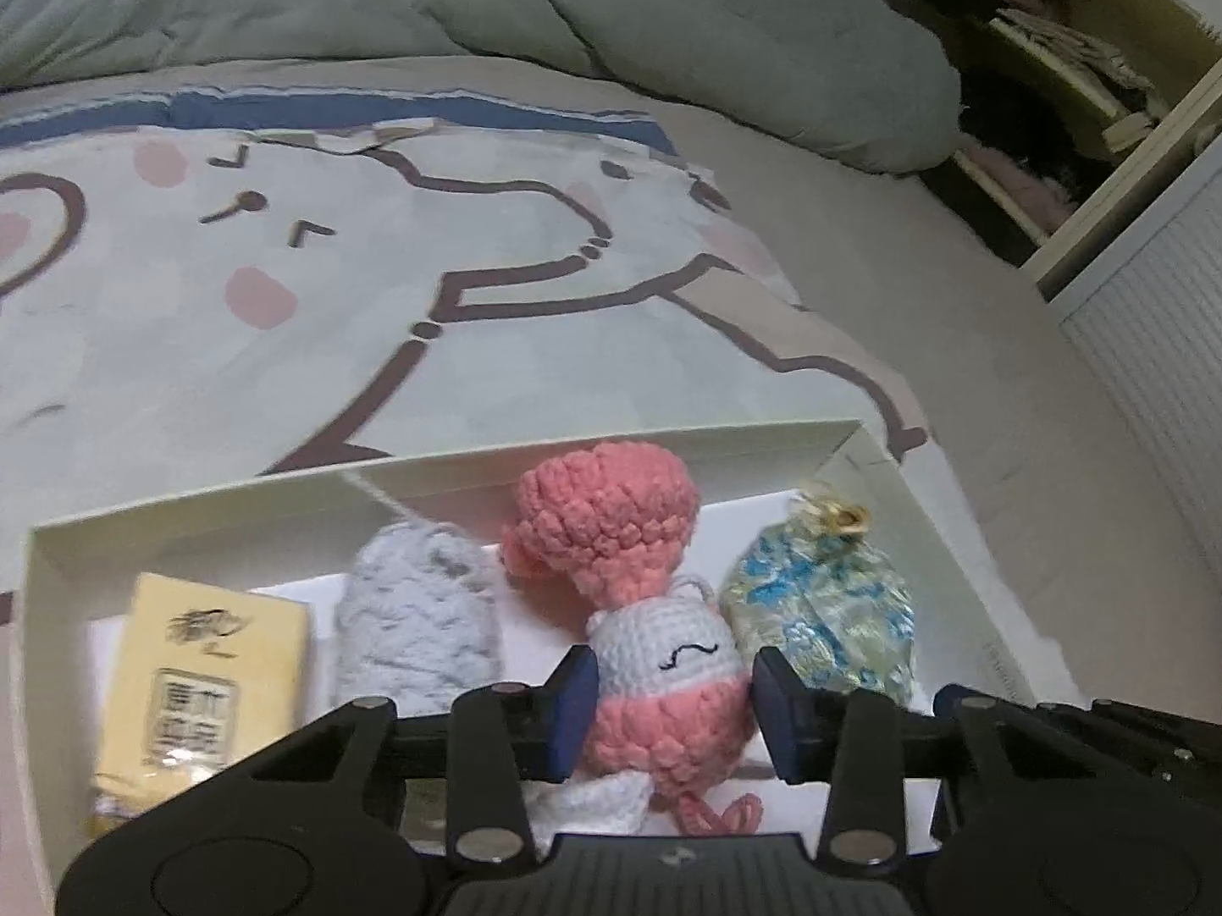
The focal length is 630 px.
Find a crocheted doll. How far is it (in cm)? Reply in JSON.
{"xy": [609, 517], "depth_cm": 17.0}
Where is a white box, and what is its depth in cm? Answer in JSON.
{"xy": [279, 529], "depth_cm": 14.6}
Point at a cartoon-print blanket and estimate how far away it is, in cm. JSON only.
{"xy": [218, 303], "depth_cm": 20.3}
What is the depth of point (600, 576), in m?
0.172
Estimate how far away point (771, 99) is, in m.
0.660
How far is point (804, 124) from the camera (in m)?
0.705
